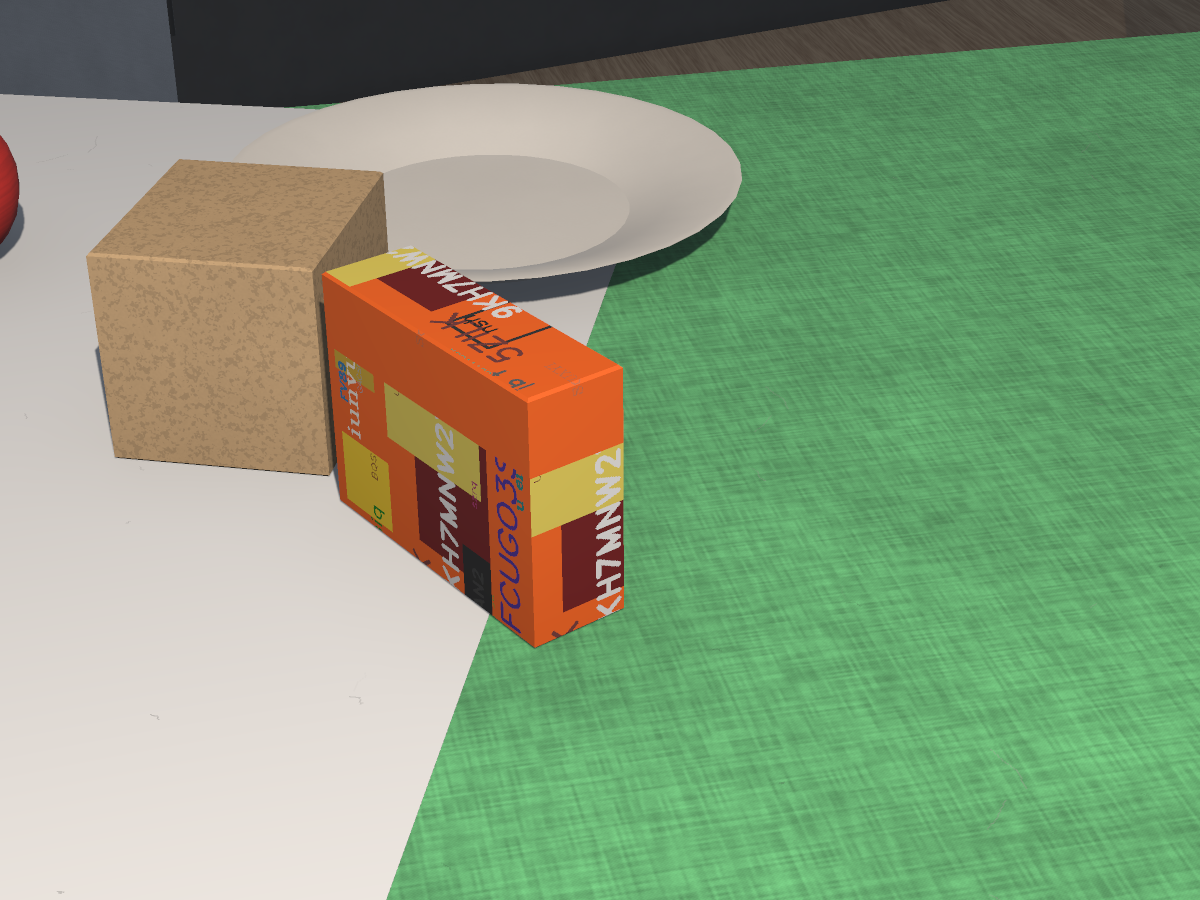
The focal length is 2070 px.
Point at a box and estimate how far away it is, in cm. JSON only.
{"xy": [479, 440], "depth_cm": 50.8}
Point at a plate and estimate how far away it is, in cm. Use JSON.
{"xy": [520, 173], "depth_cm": 78.3}
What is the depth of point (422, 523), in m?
0.547
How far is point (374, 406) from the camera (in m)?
0.548
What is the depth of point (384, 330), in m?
0.530
